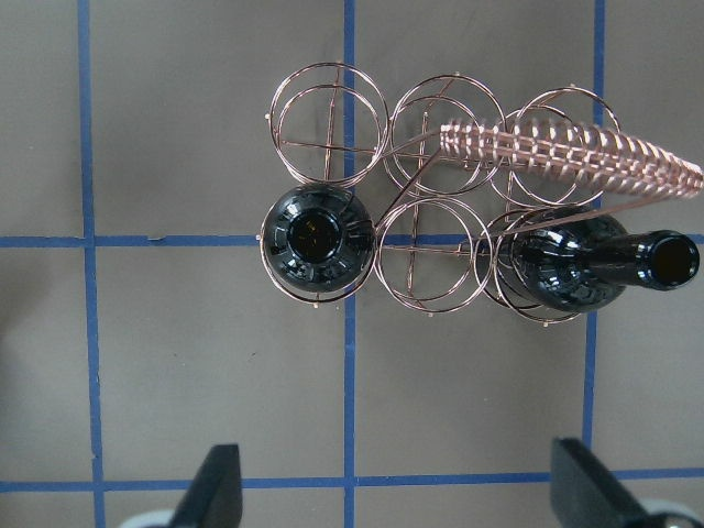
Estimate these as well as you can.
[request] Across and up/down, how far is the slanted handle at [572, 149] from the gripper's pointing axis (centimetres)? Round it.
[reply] It's 6 centimetres right and 9 centimetres up.
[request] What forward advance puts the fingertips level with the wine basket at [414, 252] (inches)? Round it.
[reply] 13 inches ahead.
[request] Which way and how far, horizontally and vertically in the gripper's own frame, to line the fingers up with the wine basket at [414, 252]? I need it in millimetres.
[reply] It's 44 millimetres right and 39 millimetres up.
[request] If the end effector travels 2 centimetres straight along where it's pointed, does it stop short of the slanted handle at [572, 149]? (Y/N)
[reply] N
